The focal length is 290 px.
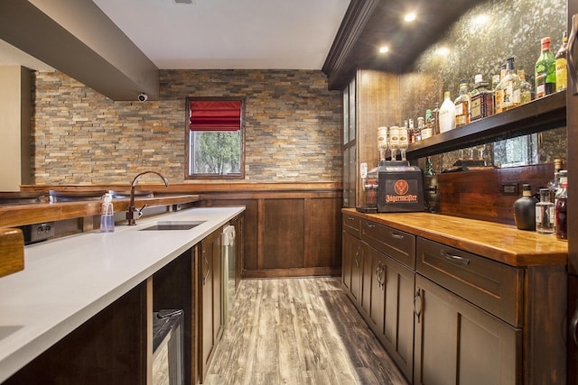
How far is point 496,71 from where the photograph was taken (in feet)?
6.07

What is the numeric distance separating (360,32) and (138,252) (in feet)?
8.42

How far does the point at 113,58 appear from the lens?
10.00 feet

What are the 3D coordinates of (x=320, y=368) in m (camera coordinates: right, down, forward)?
(0.20, 1.11, 1.82)

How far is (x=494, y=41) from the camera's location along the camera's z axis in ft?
6.12

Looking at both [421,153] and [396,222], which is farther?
[421,153]

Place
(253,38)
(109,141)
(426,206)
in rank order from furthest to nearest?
1. (109,141)
2. (253,38)
3. (426,206)

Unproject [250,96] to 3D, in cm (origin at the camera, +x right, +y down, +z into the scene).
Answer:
(-55, -136, 411)

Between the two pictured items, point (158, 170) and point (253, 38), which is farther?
point (158, 170)

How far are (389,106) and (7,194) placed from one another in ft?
11.3

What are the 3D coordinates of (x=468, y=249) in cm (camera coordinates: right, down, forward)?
(68, 22, 110)

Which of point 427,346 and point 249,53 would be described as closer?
point 427,346

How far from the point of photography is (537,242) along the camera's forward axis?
3.49 feet

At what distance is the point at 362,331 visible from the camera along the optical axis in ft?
7.48

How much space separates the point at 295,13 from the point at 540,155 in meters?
2.44

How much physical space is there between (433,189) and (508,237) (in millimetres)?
1322

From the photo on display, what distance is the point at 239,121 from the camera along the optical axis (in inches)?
162

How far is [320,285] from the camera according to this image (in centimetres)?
349

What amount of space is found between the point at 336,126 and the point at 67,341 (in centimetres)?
383

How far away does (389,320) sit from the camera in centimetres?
182

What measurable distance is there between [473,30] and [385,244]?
1677 millimetres

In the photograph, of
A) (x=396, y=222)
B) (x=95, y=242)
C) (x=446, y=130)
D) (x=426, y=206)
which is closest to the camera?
(x=95, y=242)

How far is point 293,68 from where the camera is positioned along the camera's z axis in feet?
13.4
